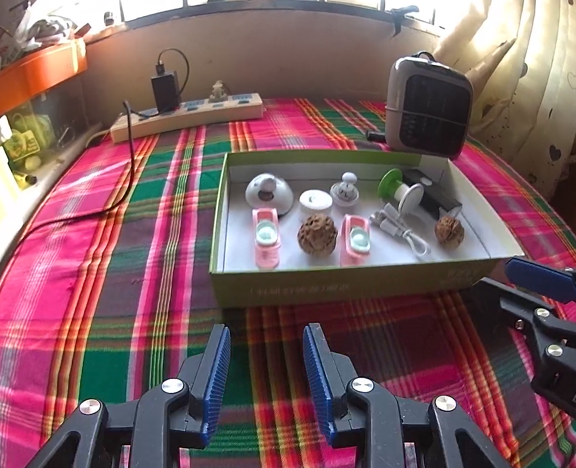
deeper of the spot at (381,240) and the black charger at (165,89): The black charger at (165,89)
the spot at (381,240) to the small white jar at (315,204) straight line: 60 millimetres
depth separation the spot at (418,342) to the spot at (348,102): 369 millimetres
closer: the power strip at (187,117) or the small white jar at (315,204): The small white jar
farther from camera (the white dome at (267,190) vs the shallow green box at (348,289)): The white dome
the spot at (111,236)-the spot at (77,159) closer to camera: The spot at (111,236)
